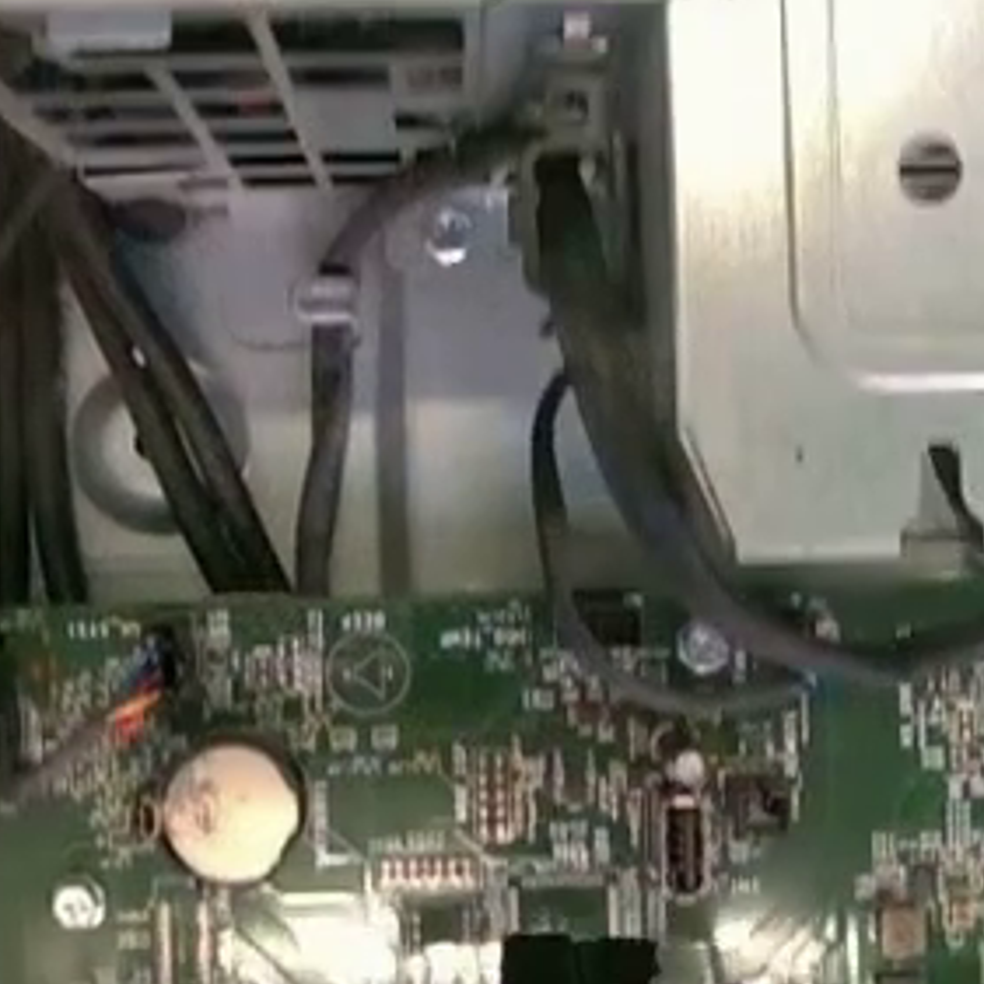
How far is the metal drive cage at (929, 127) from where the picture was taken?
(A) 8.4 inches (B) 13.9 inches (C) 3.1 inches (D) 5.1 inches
(D) 5.1 inches
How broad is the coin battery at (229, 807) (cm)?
2.0 centimeters.
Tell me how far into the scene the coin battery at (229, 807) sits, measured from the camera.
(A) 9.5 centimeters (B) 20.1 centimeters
(B) 20.1 centimeters
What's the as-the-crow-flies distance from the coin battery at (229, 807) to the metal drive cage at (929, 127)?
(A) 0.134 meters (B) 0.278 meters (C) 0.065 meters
(A) 0.134 meters
